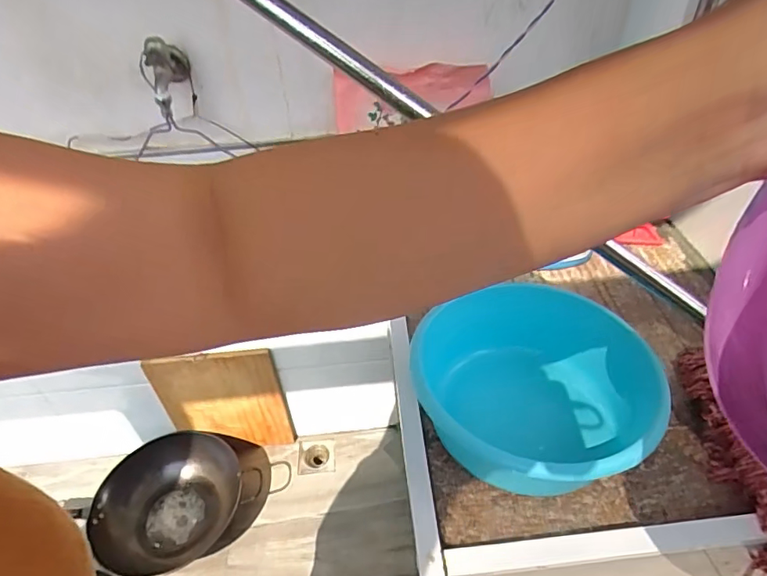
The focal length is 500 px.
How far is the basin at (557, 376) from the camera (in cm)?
62.7
